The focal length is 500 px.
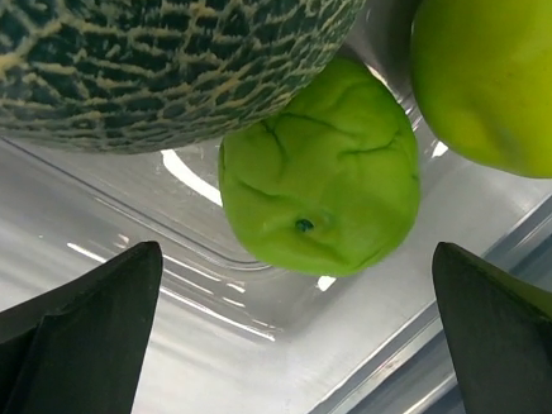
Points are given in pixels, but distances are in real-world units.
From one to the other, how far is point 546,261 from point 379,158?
0.142 meters

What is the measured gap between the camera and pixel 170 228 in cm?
21.5

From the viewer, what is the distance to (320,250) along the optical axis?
149 mm

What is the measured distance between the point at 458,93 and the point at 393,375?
6.90 inches

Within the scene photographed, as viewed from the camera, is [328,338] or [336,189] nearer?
[336,189]

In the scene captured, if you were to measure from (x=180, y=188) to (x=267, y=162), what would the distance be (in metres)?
0.069

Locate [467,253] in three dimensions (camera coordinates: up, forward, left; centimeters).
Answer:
(-1.2, 13.0, -5.1)

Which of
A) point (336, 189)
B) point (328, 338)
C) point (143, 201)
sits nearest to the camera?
point (336, 189)

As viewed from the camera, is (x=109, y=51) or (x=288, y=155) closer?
(x=109, y=51)

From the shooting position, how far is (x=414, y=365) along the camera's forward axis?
0.260 metres

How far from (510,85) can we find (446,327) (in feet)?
0.223

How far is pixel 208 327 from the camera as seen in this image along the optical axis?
0.789 ft

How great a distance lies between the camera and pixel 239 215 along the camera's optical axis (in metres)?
0.158

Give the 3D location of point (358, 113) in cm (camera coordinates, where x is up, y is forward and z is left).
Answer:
(2.8, 14.4, -2.4)

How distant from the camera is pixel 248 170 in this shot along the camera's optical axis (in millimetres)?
152

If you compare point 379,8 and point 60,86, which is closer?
point 60,86

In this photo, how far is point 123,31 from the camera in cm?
6.6

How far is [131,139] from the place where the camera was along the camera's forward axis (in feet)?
0.291

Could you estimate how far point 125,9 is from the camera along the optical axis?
64 millimetres

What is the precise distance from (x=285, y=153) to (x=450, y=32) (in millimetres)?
58

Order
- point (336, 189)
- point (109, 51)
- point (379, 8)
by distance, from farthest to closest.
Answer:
point (379, 8) → point (336, 189) → point (109, 51)

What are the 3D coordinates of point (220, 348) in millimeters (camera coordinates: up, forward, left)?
(-70, 247, 27)
